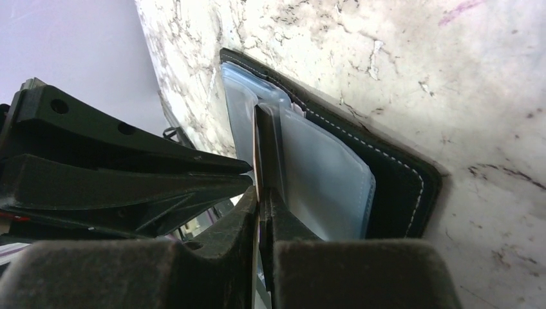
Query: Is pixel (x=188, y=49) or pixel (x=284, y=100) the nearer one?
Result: pixel (x=284, y=100)
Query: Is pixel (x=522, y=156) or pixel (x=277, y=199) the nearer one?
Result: pixel (x=522, y=156)
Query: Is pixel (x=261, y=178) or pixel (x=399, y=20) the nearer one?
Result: pixel (x=399, y=20)
